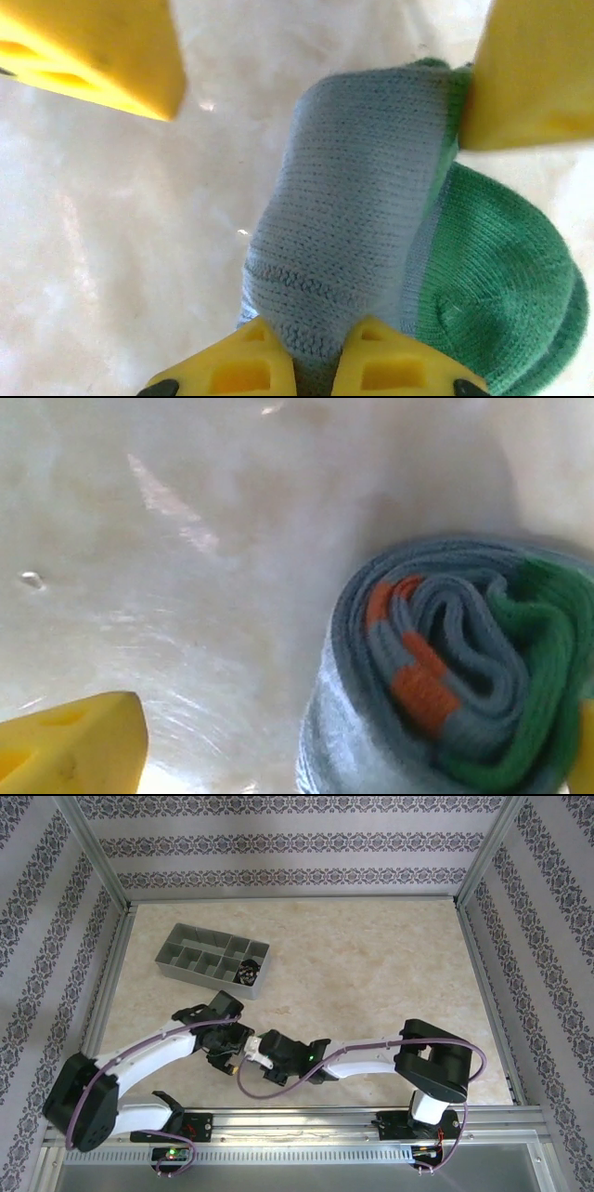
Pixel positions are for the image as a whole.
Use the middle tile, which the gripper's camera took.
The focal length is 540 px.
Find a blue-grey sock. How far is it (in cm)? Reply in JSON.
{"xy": [455, 674], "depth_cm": 10.0}
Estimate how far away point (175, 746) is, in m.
0.15
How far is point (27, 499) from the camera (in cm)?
9.4
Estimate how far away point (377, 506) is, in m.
0.12
